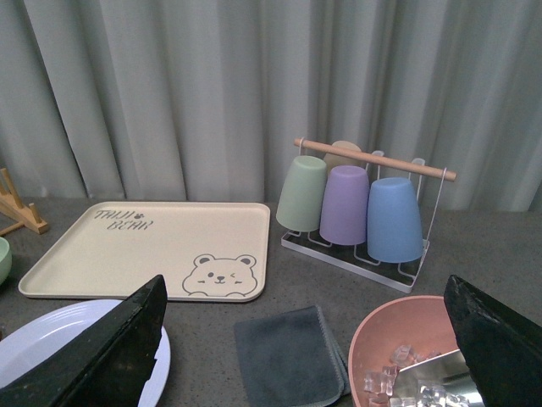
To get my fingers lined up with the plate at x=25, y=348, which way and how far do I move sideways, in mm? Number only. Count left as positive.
+302
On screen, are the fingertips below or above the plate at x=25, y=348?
above
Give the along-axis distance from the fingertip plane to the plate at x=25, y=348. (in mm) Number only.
185
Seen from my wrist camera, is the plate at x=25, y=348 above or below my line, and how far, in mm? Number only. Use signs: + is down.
+275
